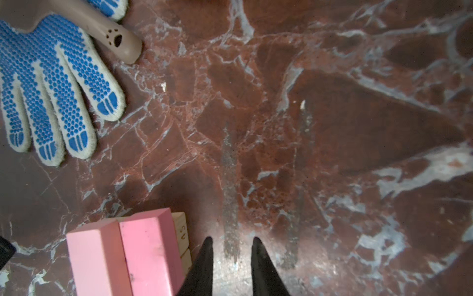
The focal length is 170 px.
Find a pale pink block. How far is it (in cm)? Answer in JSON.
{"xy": [94, 242], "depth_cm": 10.3}
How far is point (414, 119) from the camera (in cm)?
9.8
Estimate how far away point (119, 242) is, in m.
0.108
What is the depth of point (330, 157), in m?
0.107
